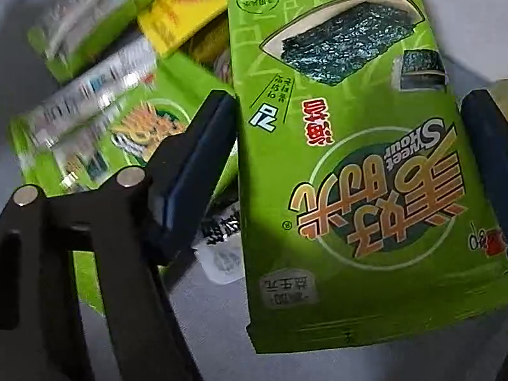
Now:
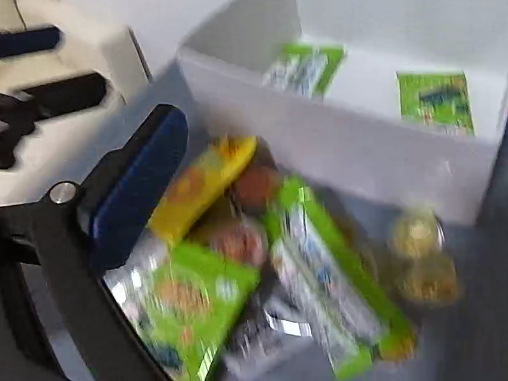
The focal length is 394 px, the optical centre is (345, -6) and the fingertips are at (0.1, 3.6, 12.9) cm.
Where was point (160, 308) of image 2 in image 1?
[120, 144]
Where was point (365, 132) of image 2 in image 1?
out of view
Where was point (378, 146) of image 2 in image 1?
out of view
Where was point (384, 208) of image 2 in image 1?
[475, 75]
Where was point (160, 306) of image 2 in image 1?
[121, 141]
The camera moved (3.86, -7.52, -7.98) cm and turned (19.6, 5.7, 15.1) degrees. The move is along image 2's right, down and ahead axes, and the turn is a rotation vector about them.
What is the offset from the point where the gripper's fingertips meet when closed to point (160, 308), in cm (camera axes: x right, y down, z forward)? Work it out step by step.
In image 1: (120, 144)
Lens distortion: too large to triangulate
Depth ≈ 19.6 cm
Right of the camera ≈ -13.6 cm
Down from the camera ≈ 23.1 cm
From the fingertips = (right, down, depth) - fingertips = (-13.6, 23.1, 19.6) - (0.1, 3.6, 12.9) = (-13.7, 19.5, 6.7) cm
Between the fingers? no
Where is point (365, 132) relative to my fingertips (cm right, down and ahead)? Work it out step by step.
In image 1: out of view, so can't triangulate
Depth ≈ 26.3 cm
Right of the camera ≈ 1.4 cm
Down from the camera ≈ 9.6 cm
From the fingertips = (right, down, depth) - fingertips = (1.4, 9.6, 26.3) - (0.1, 3.6, 12.9) = (1.3, 6.0, 13.4) cm
Between the fingers? no
